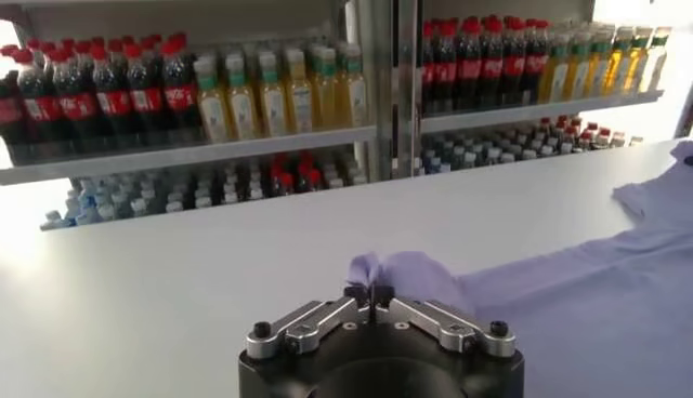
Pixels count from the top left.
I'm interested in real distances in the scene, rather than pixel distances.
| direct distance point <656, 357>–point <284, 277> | 256 mm |
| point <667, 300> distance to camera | 257 mm |
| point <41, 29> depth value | 989 mm |
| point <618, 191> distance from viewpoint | 404 mm |
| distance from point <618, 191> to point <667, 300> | 185 mm |
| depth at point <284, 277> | 294 mm |
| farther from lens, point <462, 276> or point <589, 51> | point <589, 51> |
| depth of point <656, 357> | 215 mm |
